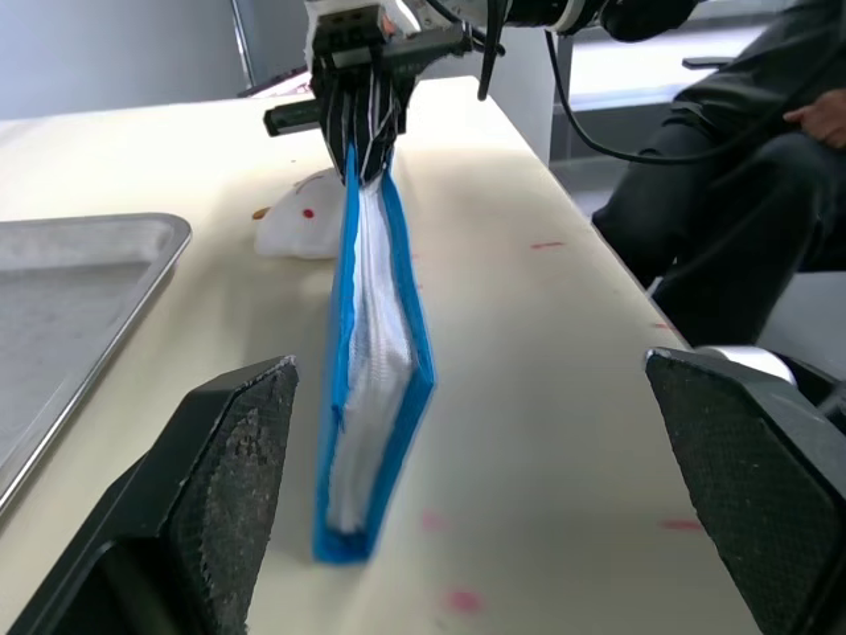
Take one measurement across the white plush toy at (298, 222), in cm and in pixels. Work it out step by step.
Physical size ≈ 5.0 cm
Edges: (296, 257), (302, 178)
Size in pixels = √((302 - 296)² + (257 - 178)²) = 79 px
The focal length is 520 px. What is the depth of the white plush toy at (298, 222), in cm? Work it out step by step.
Distance = focal length · physical size / size in pixels = 520 · 5.0 / 79 = 32.9 cm
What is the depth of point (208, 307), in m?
0.300
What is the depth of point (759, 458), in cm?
6.9
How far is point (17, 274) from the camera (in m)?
0.357
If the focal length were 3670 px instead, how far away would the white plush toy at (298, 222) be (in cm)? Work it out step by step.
Distance = focal length · physical size / size in pixels = 3670 · 5.0 / 79 = 232.3 cm
